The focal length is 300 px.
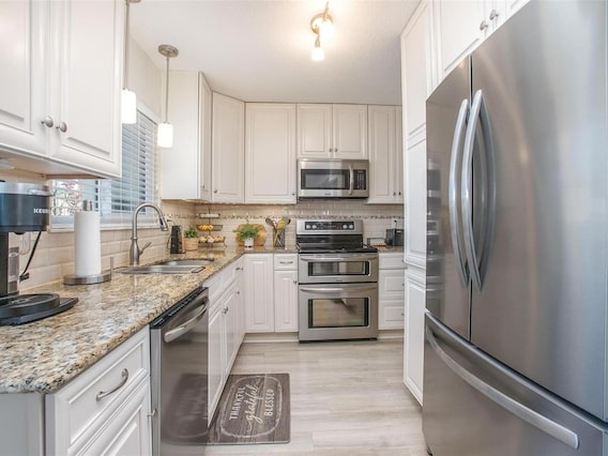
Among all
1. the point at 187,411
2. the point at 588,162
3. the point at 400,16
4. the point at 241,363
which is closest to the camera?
the point at 588,162

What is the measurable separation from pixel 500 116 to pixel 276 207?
2768 mm

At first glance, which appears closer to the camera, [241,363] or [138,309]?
[138,309]

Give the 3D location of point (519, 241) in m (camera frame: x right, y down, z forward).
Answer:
(0.60, 0.04, 0.81)

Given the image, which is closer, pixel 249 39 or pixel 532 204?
pixel 532 204

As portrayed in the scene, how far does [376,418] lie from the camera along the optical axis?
179 centimetres

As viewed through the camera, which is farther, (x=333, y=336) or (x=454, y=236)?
(x=333, y=336)

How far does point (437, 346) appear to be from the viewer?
1292mm

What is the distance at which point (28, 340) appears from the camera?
71 cm

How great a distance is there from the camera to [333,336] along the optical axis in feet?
9.46

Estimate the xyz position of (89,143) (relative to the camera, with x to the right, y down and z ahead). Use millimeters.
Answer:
(-806, -316, 1134)

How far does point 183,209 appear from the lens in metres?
3.04

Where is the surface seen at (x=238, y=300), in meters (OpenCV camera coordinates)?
(-0.56, 0.62, 2.58)

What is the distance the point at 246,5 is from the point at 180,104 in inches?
43.1

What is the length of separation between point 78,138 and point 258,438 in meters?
1.67

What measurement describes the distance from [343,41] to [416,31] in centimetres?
53

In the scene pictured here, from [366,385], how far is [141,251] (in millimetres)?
1805

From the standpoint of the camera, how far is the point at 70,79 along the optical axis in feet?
3.34

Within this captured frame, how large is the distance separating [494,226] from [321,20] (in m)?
1.62

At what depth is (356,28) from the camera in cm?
195

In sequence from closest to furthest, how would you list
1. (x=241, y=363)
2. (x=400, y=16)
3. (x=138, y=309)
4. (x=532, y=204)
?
(x=532, y=204) → (x=138, y=309) → (x=400, y=16) → (x=241, y=363)

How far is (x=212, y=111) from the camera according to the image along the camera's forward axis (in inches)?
114

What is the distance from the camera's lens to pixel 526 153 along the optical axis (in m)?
0.79
